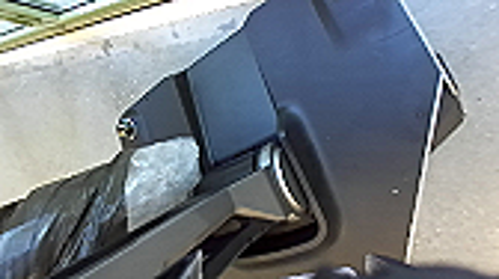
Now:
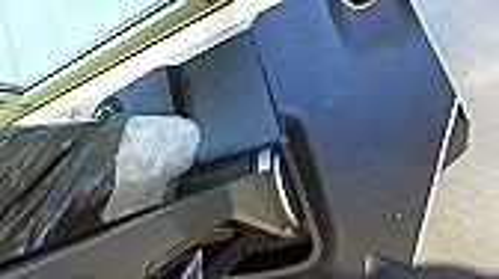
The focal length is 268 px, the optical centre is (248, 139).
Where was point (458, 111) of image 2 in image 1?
[444, 88]
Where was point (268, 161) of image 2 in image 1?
[268, 157]
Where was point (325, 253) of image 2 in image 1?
[330, 232]
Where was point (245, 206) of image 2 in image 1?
[246, 202]
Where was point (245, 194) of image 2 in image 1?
[246, 192]
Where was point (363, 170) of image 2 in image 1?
[359, 153]
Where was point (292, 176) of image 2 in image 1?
[293, 165]
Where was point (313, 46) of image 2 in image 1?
[301, 39]
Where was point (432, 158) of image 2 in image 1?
[421, 137]
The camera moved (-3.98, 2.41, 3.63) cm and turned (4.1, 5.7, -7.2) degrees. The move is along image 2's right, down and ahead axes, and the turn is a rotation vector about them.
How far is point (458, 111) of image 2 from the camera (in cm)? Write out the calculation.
Match in image 1: (444, 88)
Lens distortion: small
Corrected for the turn = (444, 88) rotated by (-4.1, -5.7, 7.2) degrees = (408, 132)
Shift in x = 408 − 458 = -50 px
Pixels from centre = 408 − 248 = 160 px
Depth = (focal length × move right − pixels from centre × move ahead) / shift = (268 × (-3.98) − 160 × 3.63) / (-50) = (-1066.64 − 580.8) / (-50) = -1647.44 / (-50) = 32.9 cm
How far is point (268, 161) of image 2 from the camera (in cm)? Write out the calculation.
Match in image 1: (268, 157)
Lens distortion: small
Corrected for the turn = (268, 157) rotated by (-4.1, -5.7, 7.2) degrees = (238, 177)
Shift in x = 238 − 268 = -30 px
Pixels from centre = 238 − 248 = -10 px
Depth = (focal length × move right − pixels from centre × move ahead) / shift = (268 × (-3.98) − (-10) × 3.63) / (-30) = (-1066.64 − (-36.3)) / (-30) = -1030.34 / (-30) = 34.3 cm
